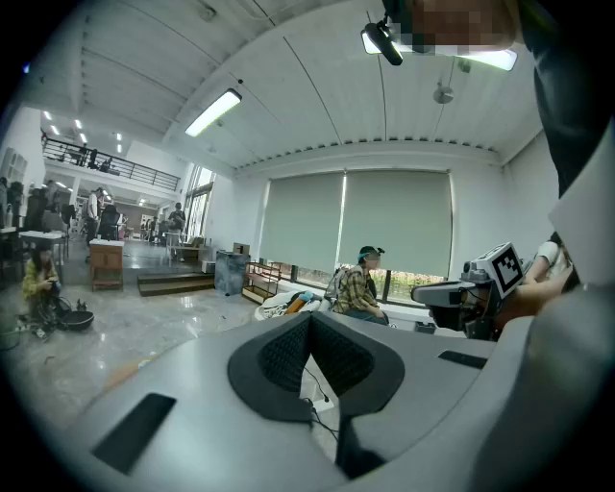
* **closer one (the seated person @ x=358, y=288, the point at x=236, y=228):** the seated person @ x=358, y=288
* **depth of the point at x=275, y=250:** 3.08 metres
